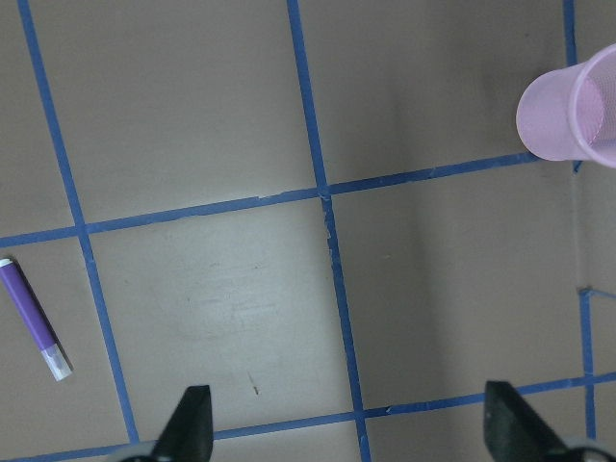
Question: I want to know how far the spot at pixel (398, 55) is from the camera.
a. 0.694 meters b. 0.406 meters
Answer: b

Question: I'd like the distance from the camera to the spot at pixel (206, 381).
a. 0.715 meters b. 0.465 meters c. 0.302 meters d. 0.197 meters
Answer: b

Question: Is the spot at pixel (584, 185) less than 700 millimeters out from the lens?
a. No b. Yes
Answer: b

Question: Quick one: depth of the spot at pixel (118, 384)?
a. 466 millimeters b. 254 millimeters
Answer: a

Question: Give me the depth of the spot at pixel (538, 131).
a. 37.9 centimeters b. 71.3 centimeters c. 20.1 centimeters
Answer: a

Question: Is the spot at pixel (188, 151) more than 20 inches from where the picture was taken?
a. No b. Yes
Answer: a

